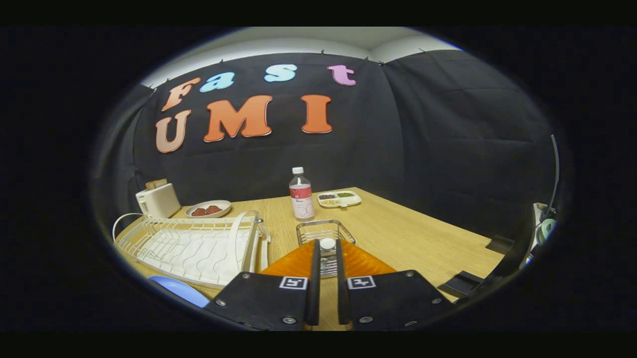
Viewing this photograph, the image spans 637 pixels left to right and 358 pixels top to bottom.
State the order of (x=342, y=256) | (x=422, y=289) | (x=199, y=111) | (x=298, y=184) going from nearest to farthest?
(x=422, y=289) < (x=342, y=256) < (x=298, y=184) < (x=199, y=111)

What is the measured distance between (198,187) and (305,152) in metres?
0.569

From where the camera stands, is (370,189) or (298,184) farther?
(370,189)

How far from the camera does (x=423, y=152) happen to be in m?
0.749

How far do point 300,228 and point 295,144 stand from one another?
0.478 m

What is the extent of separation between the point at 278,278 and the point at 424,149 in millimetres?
928

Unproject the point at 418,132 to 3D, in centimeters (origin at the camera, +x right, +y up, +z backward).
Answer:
(53.8, 34.0, -74.9)

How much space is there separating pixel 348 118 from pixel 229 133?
0.590 metres

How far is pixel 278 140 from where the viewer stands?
70.0 centimetres

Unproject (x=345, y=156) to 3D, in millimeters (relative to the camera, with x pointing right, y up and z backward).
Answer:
(118, 165, -798)

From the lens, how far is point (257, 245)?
1.016 ft

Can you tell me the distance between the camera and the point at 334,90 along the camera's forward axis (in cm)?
72.0

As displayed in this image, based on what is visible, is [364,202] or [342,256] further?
[364,202]

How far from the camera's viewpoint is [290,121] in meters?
0.696

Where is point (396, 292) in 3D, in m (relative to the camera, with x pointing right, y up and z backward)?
(0.036, -0.059, -0.055)

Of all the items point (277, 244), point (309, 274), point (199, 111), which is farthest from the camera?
point (199, 111)

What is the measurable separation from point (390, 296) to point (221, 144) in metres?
0.809

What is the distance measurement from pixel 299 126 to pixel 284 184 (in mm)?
321

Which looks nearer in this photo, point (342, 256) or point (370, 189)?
point (342, 256)

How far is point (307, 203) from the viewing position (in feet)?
1.435

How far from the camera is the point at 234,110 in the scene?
61.1 centimetres

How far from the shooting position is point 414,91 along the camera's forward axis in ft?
2.214

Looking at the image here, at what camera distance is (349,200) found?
22.30 inches
